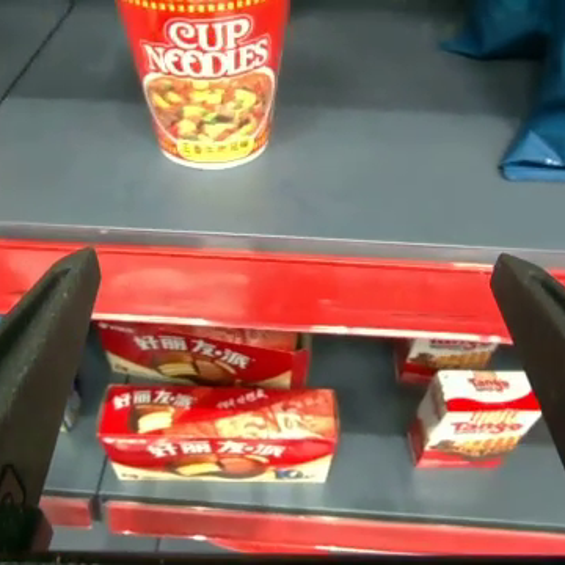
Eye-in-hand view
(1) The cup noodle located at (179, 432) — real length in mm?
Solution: I'd say 241 mm.
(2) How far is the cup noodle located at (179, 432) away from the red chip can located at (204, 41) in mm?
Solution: The distance is about 389 mm.
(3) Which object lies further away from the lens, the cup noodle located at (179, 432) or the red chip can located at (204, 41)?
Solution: The cup noodle is more distant.
